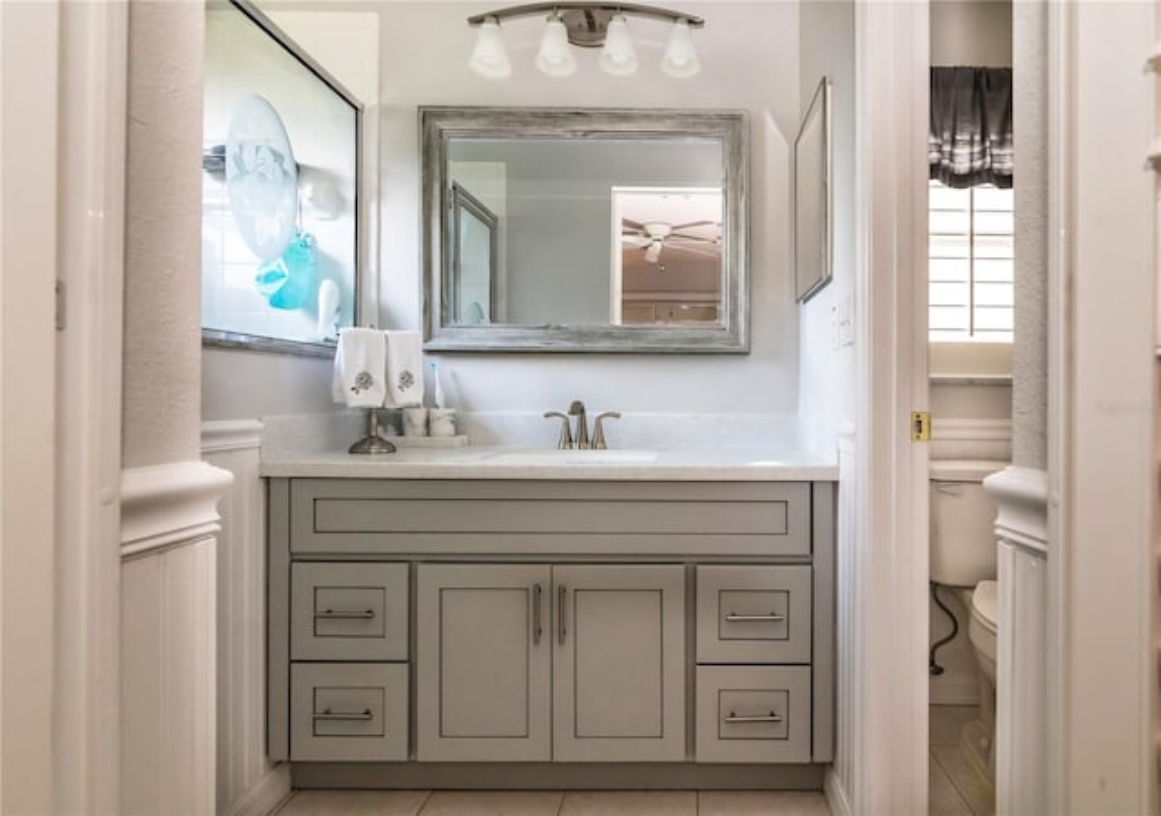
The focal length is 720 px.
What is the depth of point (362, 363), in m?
2.02
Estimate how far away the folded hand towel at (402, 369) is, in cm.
209.2
